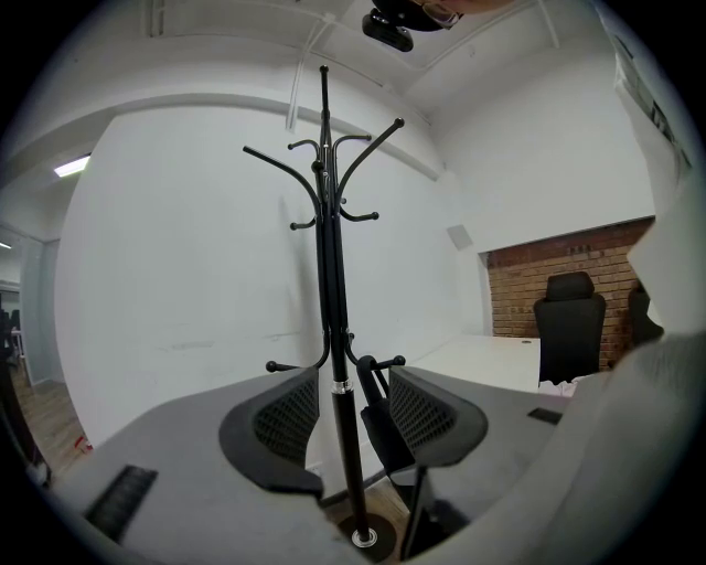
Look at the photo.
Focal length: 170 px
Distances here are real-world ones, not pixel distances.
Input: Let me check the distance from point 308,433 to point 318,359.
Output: 22.9 inches
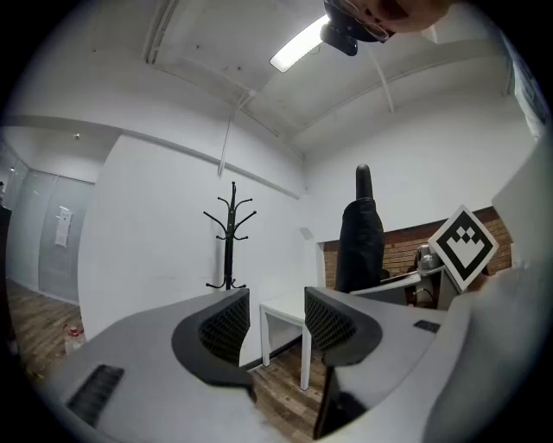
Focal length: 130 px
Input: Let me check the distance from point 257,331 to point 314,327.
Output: 62.2 inches
